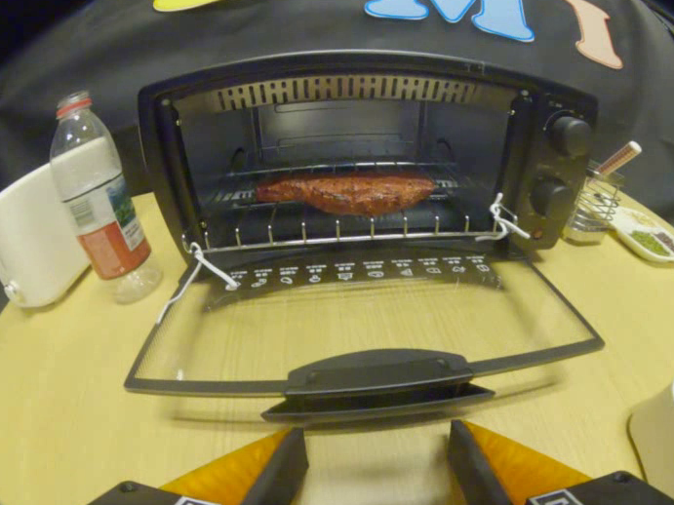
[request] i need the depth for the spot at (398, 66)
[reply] I'd say 16.5 cm.
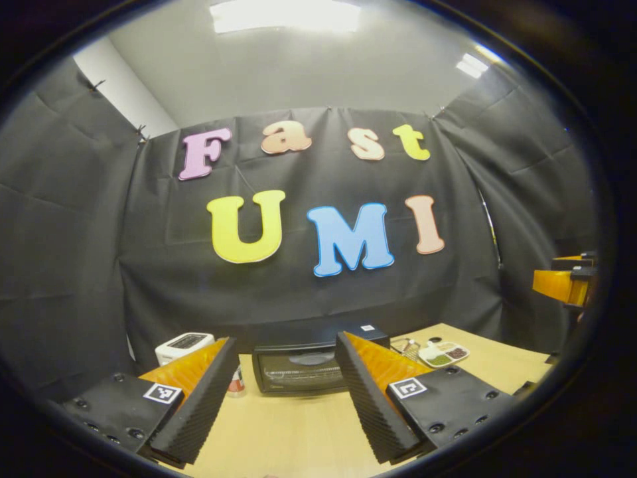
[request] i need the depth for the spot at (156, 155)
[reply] I'd say 89.3 cm.
